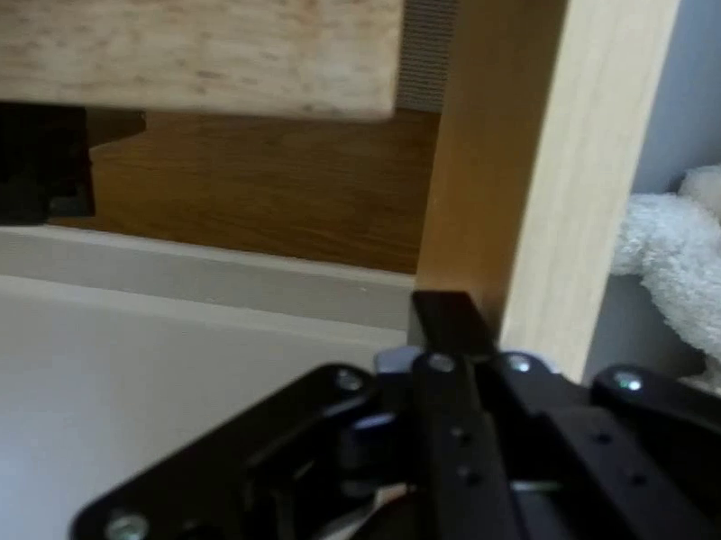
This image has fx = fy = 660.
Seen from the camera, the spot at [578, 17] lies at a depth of 13.2 centimeters.
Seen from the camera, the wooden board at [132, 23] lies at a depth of 10.8 centimeters.
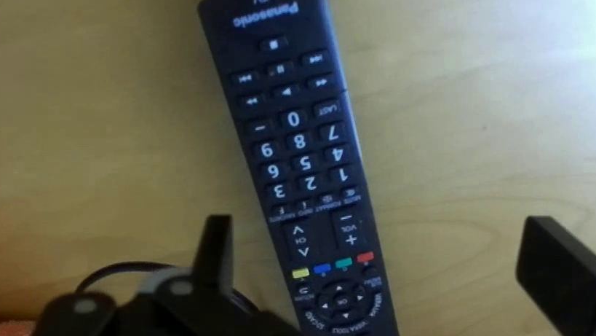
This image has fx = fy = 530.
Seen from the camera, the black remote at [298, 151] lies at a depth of 24.7 centimeters.
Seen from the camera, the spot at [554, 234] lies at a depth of 14.5 centimeters.
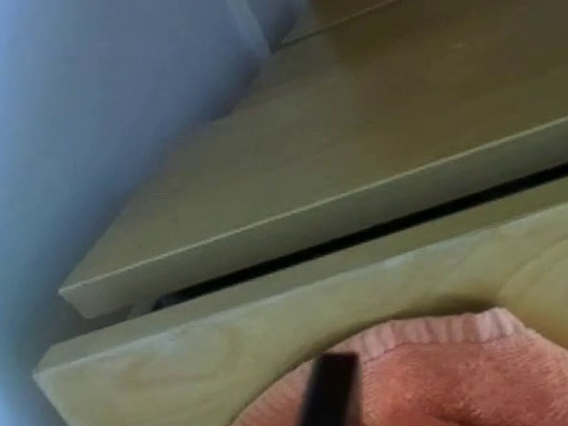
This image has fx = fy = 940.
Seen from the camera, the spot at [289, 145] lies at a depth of 49.7 centimeters.
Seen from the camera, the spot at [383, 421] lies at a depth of 38.4 centimeters.
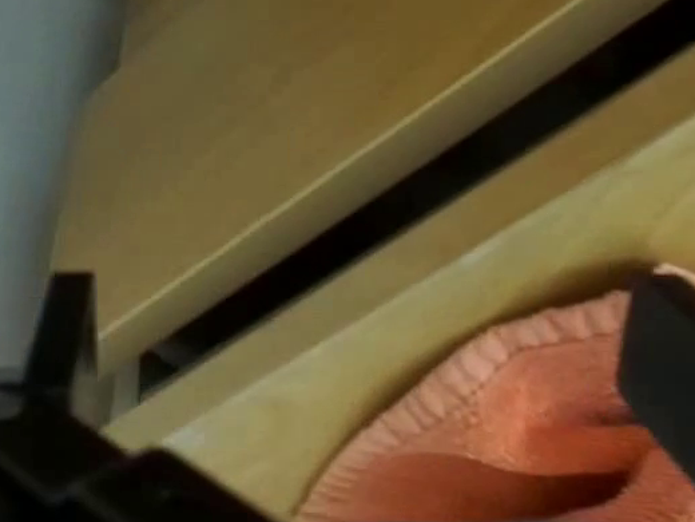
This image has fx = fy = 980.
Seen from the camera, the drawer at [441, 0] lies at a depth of 30.3 centimeters.
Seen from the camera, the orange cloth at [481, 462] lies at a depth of 29.8 centimeters.
